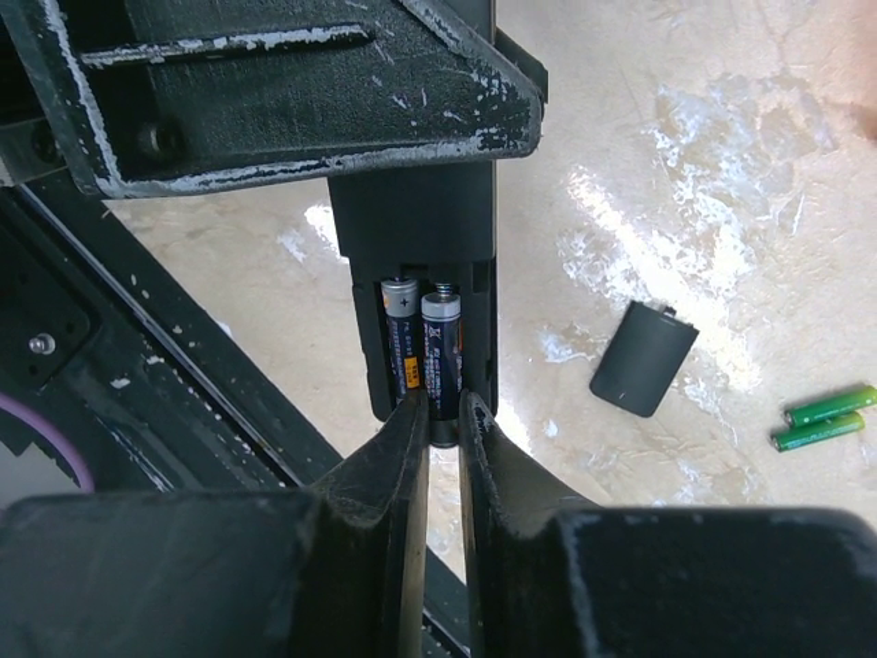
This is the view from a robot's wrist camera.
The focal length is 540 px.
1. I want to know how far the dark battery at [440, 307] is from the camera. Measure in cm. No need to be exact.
It's roughly 13 cm from the lens.
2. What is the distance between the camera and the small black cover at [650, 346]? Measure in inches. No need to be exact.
It's about 11 in away.
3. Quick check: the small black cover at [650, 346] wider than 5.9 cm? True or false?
false
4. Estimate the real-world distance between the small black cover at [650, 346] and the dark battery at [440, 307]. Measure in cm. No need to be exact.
They're about 19 cm apart.
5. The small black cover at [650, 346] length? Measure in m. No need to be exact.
I'd say 0.06 m.
